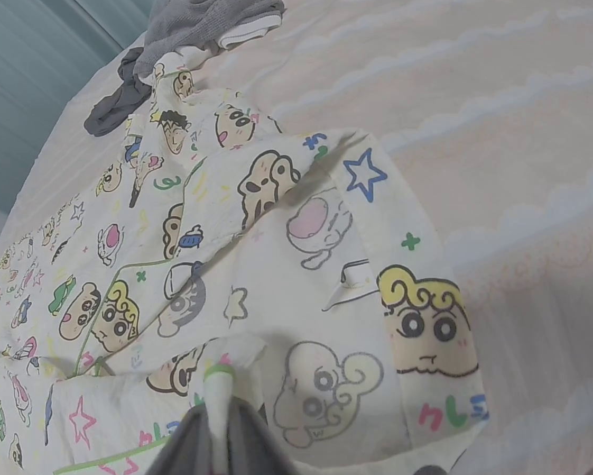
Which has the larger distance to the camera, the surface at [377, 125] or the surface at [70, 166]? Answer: surface at [70, 166]
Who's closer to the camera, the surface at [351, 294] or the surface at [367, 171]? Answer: surface at [351, 294]
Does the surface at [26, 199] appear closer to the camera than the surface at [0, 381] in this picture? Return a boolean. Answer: False
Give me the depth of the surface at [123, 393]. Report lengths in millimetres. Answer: 102
